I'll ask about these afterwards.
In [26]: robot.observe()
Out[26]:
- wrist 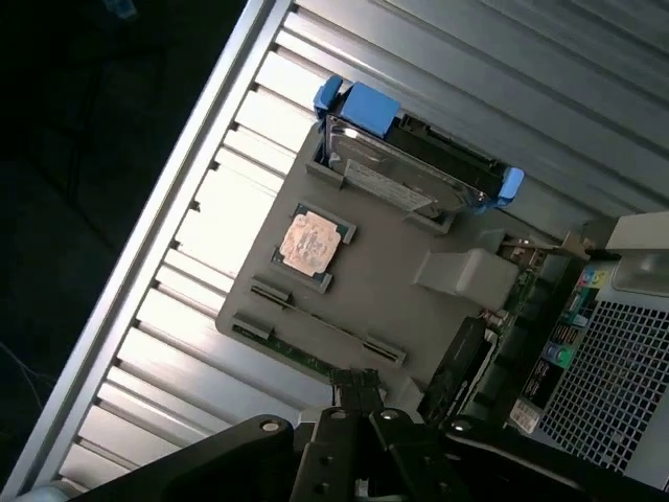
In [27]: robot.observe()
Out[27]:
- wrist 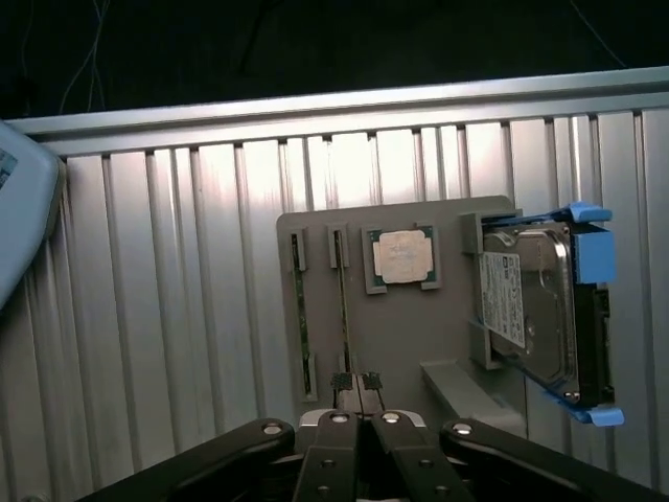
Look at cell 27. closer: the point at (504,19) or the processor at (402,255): the processor at (402,255)
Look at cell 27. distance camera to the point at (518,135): 0.366 m
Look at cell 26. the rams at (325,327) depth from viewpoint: 0.363 m
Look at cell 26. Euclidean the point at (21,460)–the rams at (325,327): 0.302 m
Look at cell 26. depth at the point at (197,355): 0.372 m
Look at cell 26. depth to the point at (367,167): 0.267 m
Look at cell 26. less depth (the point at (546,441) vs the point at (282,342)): the point at (546,441)
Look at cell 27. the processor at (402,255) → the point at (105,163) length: 0.279 m
